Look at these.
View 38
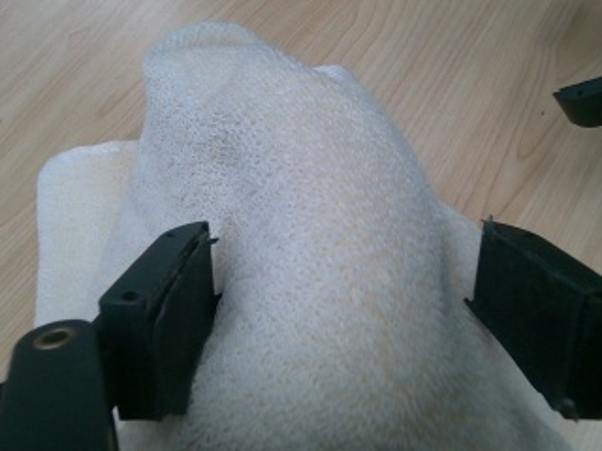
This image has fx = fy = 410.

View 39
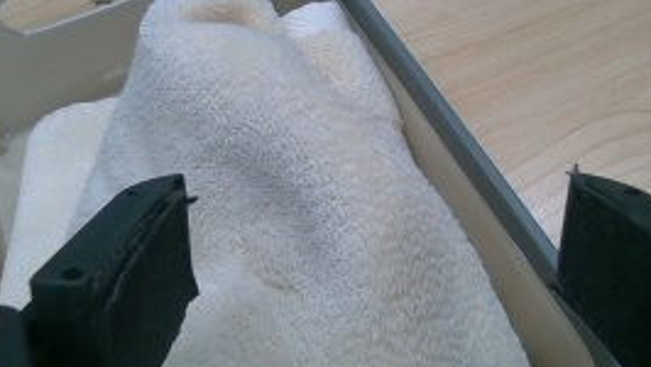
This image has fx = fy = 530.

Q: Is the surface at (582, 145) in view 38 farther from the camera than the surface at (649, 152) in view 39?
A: Nope
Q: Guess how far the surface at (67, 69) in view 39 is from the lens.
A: Roughly 27.0 centimetres
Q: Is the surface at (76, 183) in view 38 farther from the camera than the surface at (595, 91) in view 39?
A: Nope
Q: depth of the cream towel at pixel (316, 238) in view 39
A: Roughly 12.3 centimetres
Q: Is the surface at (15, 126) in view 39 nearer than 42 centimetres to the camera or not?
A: Yep
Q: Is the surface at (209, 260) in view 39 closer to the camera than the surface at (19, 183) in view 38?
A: Yep
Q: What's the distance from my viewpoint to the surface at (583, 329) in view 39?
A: Roughly 15.5 centimetres
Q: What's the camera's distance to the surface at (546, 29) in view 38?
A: Roughly 24.5 centimetres
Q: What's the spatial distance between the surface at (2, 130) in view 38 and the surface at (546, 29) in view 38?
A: Roughly 33.6 centimetres
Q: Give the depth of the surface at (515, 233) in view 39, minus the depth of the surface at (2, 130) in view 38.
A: -8.2 centimetres
